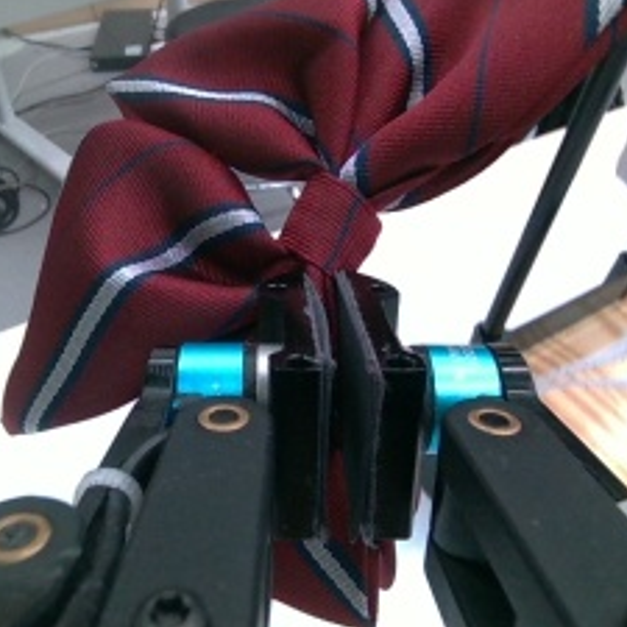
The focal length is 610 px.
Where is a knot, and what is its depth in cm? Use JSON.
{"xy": [333, 224], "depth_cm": 11.2}
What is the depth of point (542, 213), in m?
0.197
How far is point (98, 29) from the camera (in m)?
2.129
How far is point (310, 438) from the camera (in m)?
0.080
